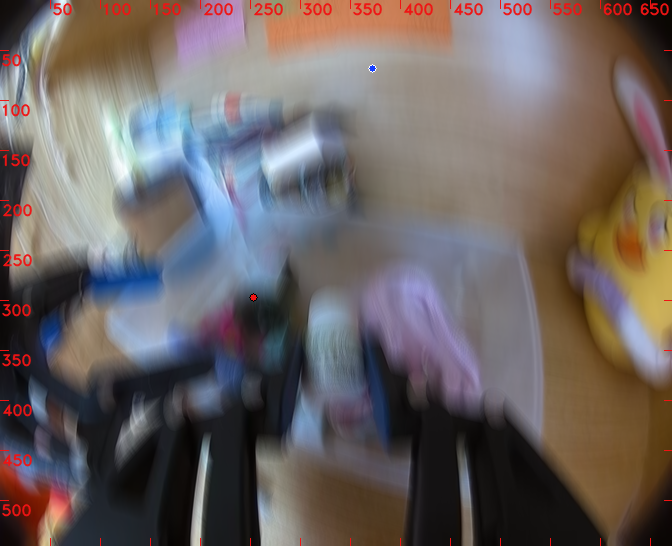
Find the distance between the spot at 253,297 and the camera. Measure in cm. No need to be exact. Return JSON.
{"result_cm": 17}

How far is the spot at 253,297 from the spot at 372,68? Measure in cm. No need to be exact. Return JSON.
{"result_cm": 25}

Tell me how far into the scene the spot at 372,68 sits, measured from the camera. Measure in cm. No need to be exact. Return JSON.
{"result_cm": 20}

